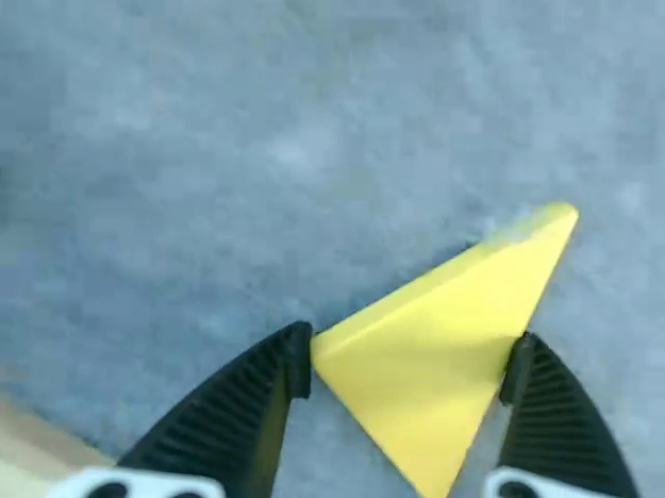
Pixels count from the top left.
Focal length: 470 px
Question: Compute the depth of the point at (503, 162) in camera coordinates. (in millimetres) Roughly is fine.
Answer: 101

Question: What is the depth value of the point at (647, 268), in millimetres? Roughly is fine.
Answer: 111

Question: Out of the point at (2, 362) and the point at (6, 98), which is closer in?
Answer: point at (6, 98)

